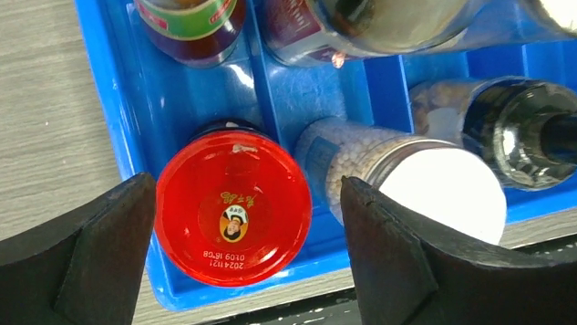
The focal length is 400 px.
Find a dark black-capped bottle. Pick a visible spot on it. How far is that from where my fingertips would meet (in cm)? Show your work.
Where the fingertips would meet: pixel (246, 184), depth ≈ 14.9 cm
Dark black-capped bottle: pixel (518, 119), depth ≈ 19.6 cm
Forward = object depth - fingertip depth = 19.6 - 14.9 = 4.7 cm
Right of the fingertips ≈ 13.6 cm
Down from the fingertips ≈ -2.7 cm
Distance = √(forward² + right² + down²) = √(4.7² + 13.6² + (-2.7)²) = 14.6 cm
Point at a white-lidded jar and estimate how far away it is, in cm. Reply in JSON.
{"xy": [426, 173], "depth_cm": 15.2}
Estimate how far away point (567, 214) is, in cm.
33.7
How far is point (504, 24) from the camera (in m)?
0.17
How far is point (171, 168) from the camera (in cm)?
15.8
